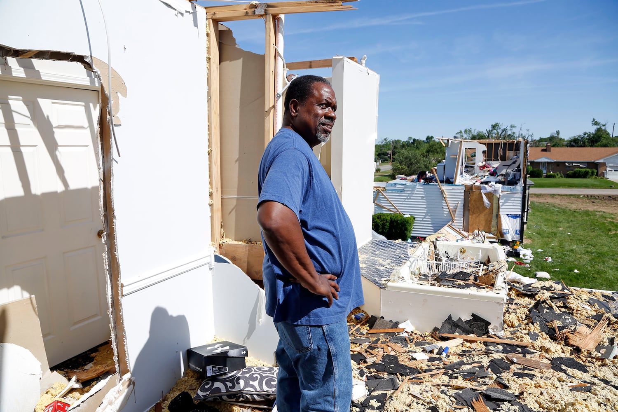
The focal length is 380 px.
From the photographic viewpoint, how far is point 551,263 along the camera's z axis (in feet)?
30.0

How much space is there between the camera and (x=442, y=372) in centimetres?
369

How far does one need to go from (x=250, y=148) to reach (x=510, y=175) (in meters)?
11.3

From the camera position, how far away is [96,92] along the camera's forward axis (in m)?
3.82

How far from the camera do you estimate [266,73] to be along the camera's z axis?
4.36m

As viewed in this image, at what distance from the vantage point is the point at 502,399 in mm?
3209

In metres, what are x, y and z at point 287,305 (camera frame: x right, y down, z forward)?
(-0.10, 0.47, 1.80)

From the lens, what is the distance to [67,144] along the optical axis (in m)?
3.64

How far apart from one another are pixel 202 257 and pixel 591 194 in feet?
105

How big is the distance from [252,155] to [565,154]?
6989 centimetres

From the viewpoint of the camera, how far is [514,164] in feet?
44.5

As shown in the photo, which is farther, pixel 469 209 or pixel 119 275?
pixel 469 209

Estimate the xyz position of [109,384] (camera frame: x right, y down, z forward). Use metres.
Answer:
(-1.44, 1.29, 2.74)

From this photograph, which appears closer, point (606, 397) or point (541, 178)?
point (606, 397)

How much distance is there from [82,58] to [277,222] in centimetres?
189

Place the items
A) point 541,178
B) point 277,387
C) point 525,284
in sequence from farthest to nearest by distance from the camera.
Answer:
point 541,178
point 525,284
point 277,387

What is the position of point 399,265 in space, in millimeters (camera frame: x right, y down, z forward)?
(1342, 879, 5617)

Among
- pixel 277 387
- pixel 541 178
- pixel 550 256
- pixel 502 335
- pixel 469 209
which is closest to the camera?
pixel 277 387

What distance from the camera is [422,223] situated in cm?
1342

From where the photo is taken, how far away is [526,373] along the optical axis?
3.64 metres

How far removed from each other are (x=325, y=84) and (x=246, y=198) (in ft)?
9.69

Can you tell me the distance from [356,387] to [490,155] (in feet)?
56.4

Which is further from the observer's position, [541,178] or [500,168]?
[541,178]
